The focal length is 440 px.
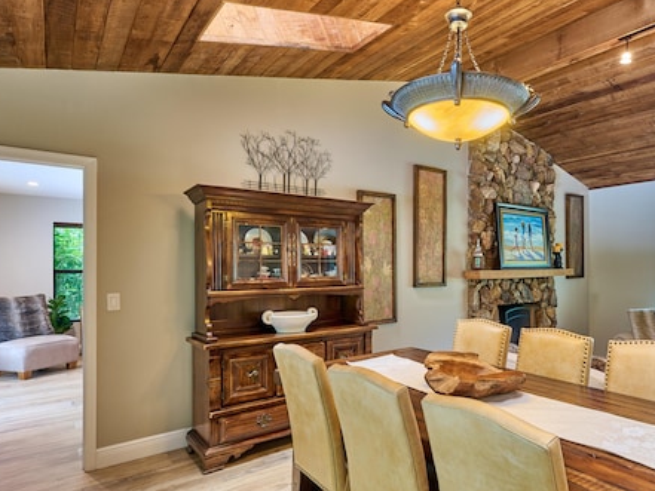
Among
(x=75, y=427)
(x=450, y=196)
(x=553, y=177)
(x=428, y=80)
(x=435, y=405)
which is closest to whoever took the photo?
(x=435, y=405)

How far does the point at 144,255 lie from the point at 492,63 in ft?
11.2

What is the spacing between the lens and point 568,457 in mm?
1342

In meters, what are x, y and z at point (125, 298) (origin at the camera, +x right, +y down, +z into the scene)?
(-1.38, 0.38, 3.12)

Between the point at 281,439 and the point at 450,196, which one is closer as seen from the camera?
the point at 281,439

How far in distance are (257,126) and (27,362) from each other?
157 inches

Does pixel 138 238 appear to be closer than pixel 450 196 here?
Yes

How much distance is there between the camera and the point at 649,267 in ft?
18.2

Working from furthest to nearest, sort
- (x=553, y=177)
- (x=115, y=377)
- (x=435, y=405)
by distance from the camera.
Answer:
(x=553, y=177), (x=115, y=377), (x=435, y=405)

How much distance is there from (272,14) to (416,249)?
248 cm

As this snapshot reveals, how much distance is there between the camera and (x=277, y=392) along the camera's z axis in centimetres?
319

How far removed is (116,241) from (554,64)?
3.61m

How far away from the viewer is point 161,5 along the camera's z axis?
2.26 meters

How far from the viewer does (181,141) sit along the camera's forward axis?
11.0 feet

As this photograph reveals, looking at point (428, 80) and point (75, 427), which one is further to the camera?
point (75, 427)

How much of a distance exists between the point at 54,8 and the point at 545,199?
5479 mm

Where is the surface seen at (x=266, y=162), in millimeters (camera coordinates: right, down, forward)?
(-481, -665, 3647)

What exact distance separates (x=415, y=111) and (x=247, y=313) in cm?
216

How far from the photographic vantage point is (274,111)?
3700mm

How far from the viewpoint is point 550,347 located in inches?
96.4

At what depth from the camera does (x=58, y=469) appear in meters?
2.99

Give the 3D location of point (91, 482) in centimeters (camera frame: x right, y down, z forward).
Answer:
(-147, 150, 280)

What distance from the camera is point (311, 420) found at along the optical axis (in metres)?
1.93
